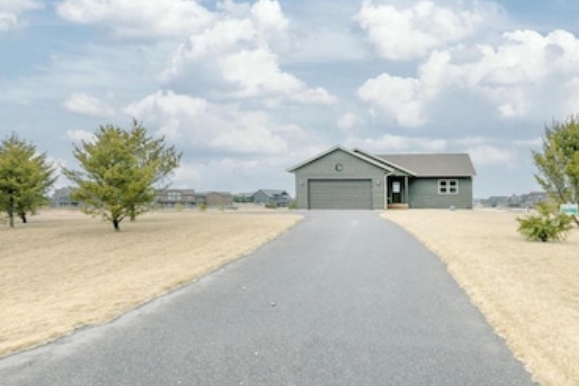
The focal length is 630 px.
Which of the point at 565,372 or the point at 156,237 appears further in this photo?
the point at 156,237

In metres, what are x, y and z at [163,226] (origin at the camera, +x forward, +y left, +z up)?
(31.61, 6.05, -1.61)

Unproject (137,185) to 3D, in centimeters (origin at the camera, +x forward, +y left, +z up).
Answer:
(2623, 610, 31)

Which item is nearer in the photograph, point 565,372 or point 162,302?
point 565,372

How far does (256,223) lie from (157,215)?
52.2 feet

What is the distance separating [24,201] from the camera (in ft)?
111

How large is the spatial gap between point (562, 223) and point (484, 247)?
4.25 m

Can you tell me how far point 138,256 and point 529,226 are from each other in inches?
507

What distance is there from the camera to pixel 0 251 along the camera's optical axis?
25432 mm

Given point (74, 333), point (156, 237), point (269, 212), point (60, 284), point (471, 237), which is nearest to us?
point (74, 333)

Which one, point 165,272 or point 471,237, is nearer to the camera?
point 165,272

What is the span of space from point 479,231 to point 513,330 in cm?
1614

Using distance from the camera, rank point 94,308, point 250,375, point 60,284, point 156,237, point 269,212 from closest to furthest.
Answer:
point 250,375 < point 94,308 < point 60,284 < point 156,237 < point 269,212

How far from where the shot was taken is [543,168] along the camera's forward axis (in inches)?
1053

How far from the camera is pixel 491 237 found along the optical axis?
70.0ft

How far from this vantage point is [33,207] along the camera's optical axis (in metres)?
34.8

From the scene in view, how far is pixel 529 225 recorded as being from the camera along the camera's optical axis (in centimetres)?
2082

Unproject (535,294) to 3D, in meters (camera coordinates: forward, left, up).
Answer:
(11.35, -4.51, -1.85)

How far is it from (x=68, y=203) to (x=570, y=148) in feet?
182

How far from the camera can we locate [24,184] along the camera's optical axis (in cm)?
3341

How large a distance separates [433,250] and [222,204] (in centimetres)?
4408

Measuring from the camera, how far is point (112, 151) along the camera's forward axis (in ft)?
88.1

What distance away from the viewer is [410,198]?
49759mm
